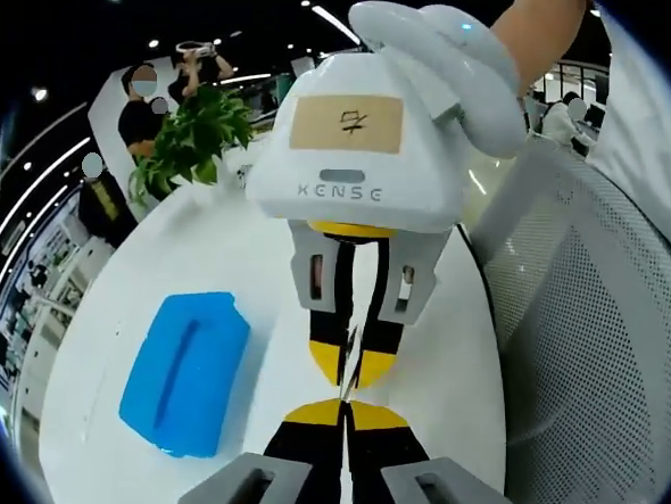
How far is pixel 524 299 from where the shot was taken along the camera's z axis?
181 millimetres

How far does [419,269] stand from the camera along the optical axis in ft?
0.38

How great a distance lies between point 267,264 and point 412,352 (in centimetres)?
22.8

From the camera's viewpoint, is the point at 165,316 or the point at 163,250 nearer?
the point at 165,316

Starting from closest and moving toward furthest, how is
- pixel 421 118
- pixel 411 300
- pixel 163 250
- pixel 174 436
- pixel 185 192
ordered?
pixel 421 118
pixel 411 300
pixel 174 436
pixel 163 250
pixel 185 192

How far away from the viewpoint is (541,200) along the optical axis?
179 mm

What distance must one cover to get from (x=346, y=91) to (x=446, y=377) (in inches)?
7.96

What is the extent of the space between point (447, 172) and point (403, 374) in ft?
0.59

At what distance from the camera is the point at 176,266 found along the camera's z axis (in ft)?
1.32

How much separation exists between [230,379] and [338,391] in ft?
0.36

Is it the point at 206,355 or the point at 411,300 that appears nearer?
the point at 411,300

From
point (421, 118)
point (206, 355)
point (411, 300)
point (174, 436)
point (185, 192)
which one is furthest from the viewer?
point (185, 192)

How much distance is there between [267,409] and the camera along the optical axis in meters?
0.17

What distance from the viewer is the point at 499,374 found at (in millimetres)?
148

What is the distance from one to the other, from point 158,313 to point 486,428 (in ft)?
1.17

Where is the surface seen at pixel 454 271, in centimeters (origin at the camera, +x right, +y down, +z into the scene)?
(13.3, 1.9, 24.6)

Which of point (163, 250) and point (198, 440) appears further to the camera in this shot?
point (163, 250)

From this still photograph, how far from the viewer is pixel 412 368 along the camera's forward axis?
17.8 cm

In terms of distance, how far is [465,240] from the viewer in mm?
278

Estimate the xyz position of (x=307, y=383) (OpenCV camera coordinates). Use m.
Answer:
(-0.026, 0.116, 0.188)

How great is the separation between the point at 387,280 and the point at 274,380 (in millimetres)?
154

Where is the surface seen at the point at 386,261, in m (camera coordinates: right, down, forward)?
(0.026, 0.004, 0.120)

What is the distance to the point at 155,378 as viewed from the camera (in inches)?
7.57
